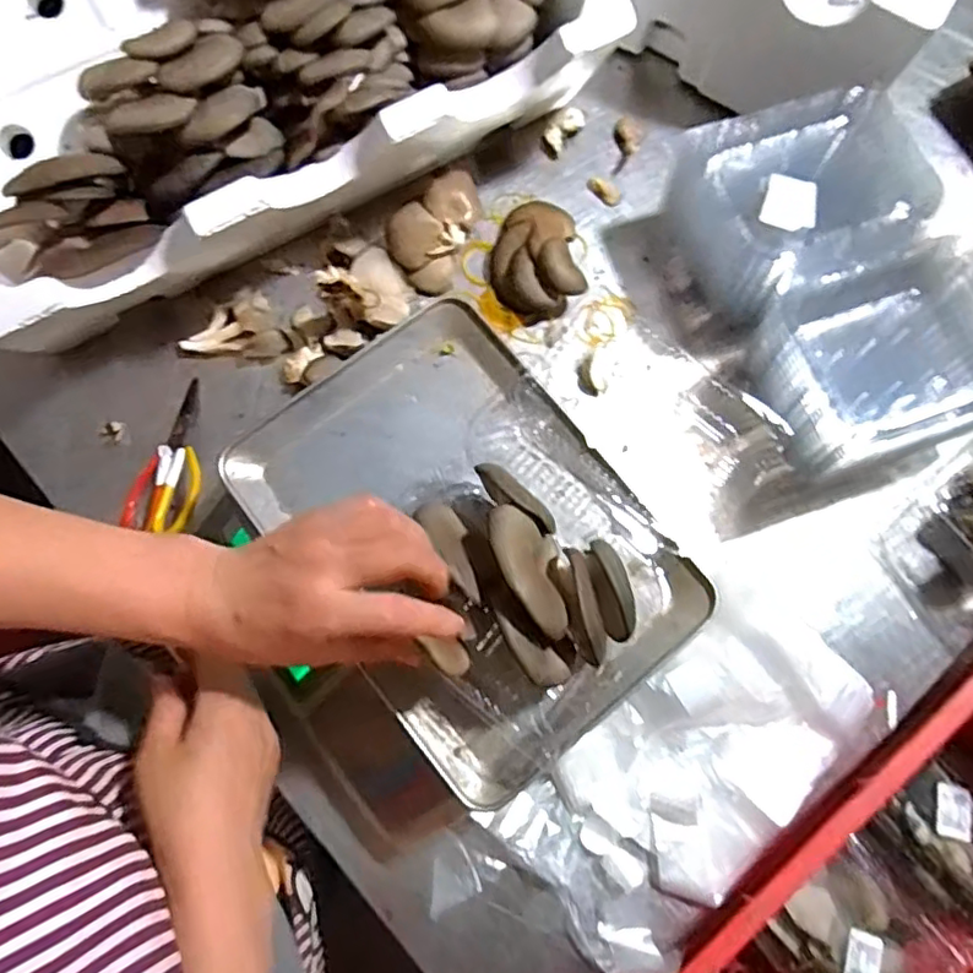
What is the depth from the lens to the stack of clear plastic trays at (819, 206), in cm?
64.1
